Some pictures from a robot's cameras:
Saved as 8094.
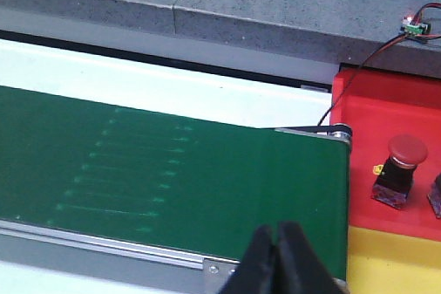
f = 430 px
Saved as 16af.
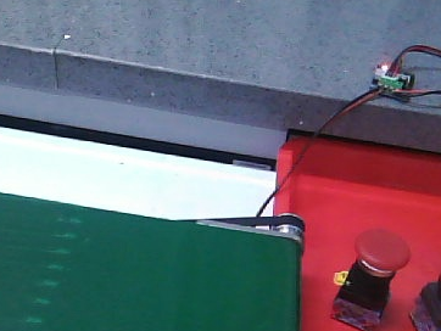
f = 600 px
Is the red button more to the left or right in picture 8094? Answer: Right
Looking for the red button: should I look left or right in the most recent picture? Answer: Right
